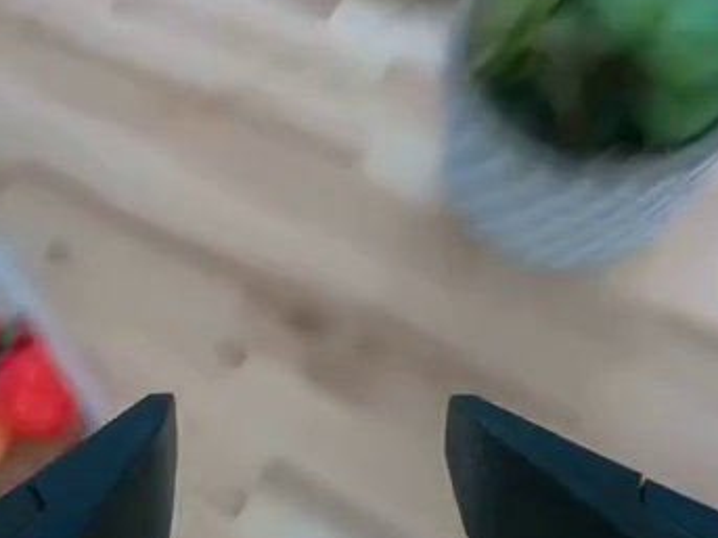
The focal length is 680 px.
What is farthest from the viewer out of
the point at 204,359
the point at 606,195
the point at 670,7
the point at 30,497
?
the point at 204,359

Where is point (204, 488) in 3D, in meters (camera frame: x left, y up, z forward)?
(0.091, -0.128, 0.386)

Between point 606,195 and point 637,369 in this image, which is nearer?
point 606,195

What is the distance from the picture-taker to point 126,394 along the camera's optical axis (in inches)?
16.09

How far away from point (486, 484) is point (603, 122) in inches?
8.71

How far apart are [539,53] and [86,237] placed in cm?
31.0

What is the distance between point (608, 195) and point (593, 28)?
7.2cm

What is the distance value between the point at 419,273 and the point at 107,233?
208 millimetres

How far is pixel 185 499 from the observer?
1.262 feet

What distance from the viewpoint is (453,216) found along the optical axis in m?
0.426

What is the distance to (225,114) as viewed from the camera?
0.467 meters

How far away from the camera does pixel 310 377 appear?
40.2 cm

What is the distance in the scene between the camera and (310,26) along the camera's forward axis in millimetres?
482

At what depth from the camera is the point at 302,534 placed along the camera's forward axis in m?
0.373

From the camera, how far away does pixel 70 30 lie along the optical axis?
50.7 cm

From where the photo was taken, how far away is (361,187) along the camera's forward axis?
439mm

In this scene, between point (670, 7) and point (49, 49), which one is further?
point (49, 49)

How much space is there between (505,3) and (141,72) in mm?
300

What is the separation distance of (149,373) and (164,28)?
25.7 cm

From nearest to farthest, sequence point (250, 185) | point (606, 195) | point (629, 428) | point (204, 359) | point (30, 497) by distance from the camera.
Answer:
point (30, 497)
point (606, 195)
point (629, 428)
point (204, 359)
point (250, 185)

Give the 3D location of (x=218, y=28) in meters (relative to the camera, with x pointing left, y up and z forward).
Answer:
(0.102, 0.172, 0.491)

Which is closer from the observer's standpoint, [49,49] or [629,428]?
[629,428]

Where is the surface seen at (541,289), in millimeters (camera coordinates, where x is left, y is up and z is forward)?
(-102, -13, 407)
